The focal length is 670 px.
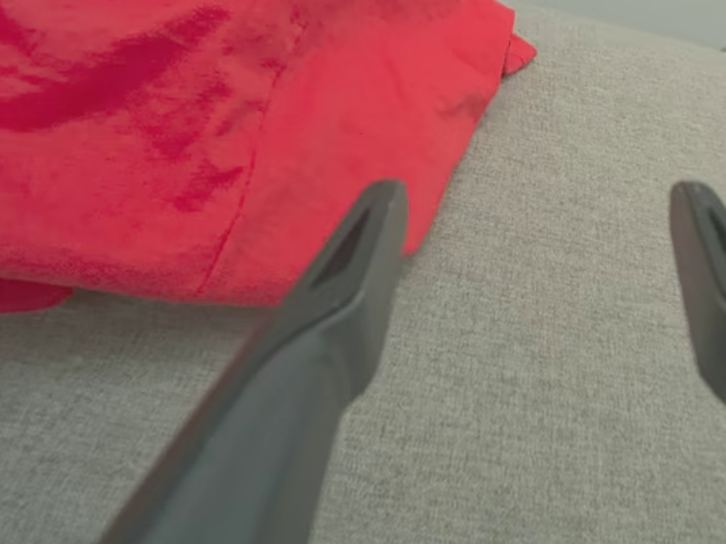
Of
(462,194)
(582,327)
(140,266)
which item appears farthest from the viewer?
(462,194)

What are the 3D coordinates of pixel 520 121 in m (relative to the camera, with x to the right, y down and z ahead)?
(0.068, -0.065, 0.279)

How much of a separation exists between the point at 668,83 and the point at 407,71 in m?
0.17

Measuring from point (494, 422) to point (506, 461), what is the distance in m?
0.01

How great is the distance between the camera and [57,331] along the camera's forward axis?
20.1 cm

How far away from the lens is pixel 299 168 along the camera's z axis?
0.19 meters

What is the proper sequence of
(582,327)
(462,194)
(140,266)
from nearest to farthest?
1. (140,266)
2. (582,327)
3. (462,194)

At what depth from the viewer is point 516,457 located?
0.18m

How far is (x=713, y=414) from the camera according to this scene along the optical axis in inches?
7.55

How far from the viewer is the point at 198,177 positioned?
0.18m

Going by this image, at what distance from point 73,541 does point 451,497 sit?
85 mm

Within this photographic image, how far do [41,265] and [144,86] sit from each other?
1.96 inches

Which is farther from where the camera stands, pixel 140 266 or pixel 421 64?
pixel 421 64

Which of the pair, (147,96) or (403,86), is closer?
(147,96)

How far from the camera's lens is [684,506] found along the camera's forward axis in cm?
17.6

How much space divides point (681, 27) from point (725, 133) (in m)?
0.43

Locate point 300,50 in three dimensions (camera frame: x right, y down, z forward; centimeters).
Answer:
(-1.9, -6.6, 19.9)

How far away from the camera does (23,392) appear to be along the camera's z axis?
7.50 inches

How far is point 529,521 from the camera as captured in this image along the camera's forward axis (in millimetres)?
174

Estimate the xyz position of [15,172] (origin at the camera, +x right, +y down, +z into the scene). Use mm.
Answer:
(-77, -23, 166)

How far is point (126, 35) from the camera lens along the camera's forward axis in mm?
170

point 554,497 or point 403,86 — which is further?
point 403,86

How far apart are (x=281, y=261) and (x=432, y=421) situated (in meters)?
0.06
